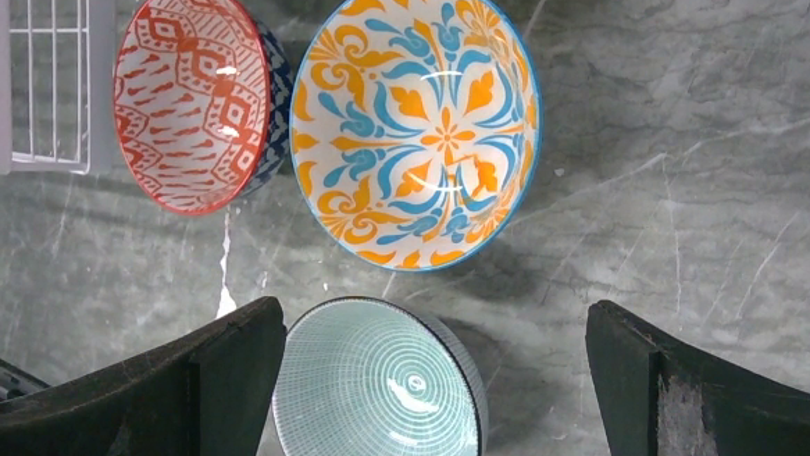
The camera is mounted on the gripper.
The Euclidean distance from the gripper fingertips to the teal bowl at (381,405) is 165 mm.
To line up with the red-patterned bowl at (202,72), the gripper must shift left.
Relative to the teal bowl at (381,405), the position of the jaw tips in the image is higher.
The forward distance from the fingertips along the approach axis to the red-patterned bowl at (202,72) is 200 mm.
